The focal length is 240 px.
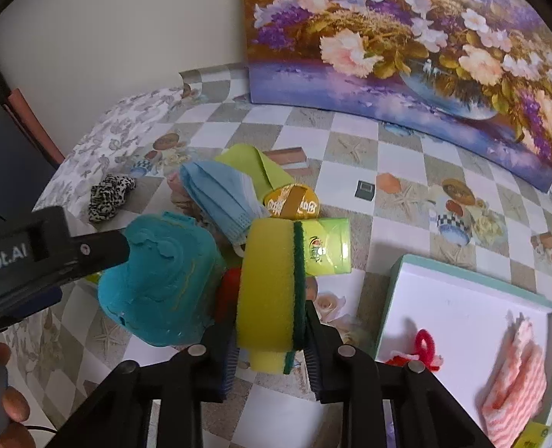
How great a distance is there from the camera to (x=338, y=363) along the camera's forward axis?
0.231 feet

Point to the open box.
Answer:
[467, 310]

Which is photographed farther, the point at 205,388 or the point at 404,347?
the point at 404,347

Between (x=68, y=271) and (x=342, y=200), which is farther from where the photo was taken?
(x=342, y=200)

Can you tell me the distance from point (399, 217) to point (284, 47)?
282mm

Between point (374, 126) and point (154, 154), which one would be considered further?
point (154, 154)

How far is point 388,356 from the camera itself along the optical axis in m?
0.156

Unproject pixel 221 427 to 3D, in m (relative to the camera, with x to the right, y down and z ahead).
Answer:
(-0.045, 0.170, 0.139)

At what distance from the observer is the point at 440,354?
5.74 inches

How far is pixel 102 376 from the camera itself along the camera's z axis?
0.529ft

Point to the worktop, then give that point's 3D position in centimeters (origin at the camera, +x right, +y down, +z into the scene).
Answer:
[341,157], at (8.0, -8.2, 27.2)

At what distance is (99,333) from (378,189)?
0.356 meters

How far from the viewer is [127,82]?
0.480m

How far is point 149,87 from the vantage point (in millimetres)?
482

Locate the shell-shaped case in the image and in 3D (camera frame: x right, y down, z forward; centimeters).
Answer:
(159, 280), at (-6.8, 3.2, 12.3)

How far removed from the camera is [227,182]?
19.7 cm

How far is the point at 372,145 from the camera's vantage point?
0.280 meters

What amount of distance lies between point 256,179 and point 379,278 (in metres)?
0.163

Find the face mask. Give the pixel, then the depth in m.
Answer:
[221, 199], 0.183 m

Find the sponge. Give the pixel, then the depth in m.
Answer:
(270, 280), 0.106 m

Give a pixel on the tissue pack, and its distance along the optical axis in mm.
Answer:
(327, 245), 183 mm

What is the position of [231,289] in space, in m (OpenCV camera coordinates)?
(-0.030, 0.045, 0.153)

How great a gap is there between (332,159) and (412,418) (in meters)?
0.267
